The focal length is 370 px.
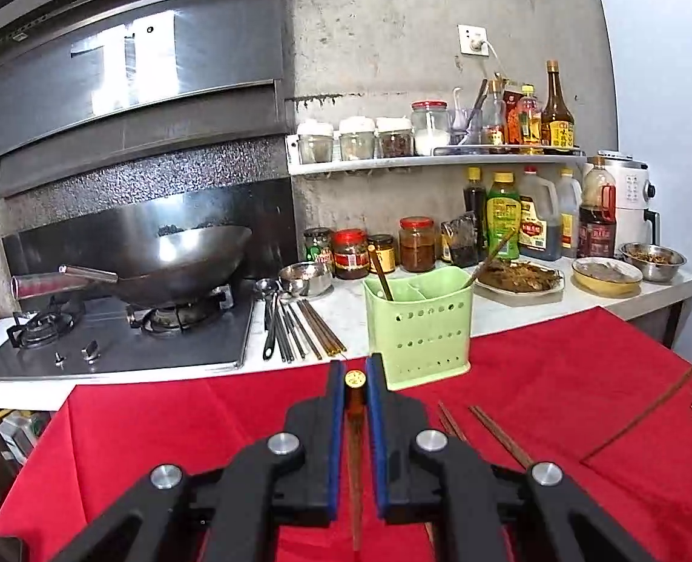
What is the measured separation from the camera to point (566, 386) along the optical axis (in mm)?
435

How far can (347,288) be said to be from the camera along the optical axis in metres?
0.872

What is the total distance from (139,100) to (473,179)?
2.859 feet

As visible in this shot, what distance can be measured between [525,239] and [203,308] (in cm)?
85.1

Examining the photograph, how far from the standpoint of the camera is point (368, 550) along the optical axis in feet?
0.860

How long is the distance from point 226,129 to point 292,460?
34.17 inches

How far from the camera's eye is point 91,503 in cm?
28.9

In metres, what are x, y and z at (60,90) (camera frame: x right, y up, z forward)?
(-0.732, 0.487, 0.650)

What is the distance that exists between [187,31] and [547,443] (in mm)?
1028

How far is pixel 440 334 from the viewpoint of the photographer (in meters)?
0.477

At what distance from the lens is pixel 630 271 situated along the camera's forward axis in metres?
0.692

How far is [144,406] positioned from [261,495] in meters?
0.514

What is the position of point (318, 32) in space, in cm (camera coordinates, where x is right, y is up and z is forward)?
(-7.0, 61.9, 77.8)

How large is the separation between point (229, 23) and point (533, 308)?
91.7 cm

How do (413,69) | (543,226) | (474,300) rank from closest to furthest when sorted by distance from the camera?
(474,300) → (413,69) → (543,226)

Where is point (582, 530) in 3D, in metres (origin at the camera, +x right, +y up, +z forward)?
(0.046, -0.049, 0.050)

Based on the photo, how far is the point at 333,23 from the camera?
0.774 metres

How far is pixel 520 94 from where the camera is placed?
0.832 m

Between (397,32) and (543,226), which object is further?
(543,226)

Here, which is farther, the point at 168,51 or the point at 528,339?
the point at 168,51

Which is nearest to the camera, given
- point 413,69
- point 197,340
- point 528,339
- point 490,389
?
point 490,389

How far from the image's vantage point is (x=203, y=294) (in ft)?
2.330

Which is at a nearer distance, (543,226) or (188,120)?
(188,120)
